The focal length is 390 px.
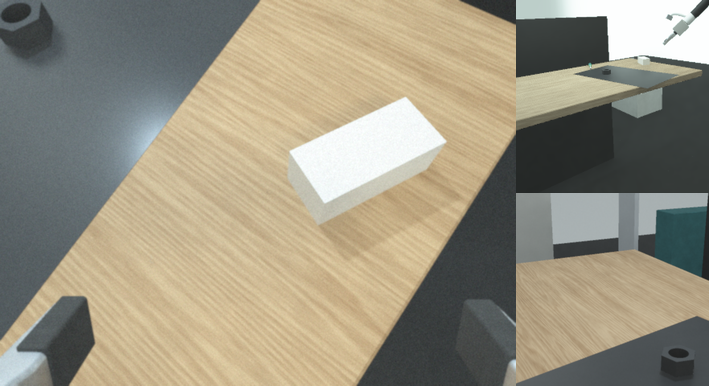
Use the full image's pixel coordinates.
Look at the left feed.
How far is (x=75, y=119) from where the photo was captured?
0.292 metres

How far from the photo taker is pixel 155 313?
22.6 cm

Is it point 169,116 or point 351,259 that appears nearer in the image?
point 351,259

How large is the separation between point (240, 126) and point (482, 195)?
1205 mm

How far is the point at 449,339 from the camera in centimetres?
104.8

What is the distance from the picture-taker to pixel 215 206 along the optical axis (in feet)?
0.843

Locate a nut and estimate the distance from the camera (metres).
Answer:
(26, 28), 0.314 metres

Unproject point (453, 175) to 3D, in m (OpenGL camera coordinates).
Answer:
(0.134, 0.012, -0.263)

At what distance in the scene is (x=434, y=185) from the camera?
260 millimetres

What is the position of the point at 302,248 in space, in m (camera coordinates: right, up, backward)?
(0.028, -0.035, -0.242)

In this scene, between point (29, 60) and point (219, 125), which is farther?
point (29, 60)

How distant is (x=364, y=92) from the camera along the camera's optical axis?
0.975 ft

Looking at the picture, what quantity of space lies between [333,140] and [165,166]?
0.387ft

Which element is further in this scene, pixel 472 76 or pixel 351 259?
pixel 472 76

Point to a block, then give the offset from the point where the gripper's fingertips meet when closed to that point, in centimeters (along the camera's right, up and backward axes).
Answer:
[363,159], offset (5.9, 5.7, -12.2)

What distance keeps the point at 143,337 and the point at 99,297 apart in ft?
0.122

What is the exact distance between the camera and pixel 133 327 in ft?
0.732

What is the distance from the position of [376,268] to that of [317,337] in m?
0.055

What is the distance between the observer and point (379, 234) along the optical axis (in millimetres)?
245
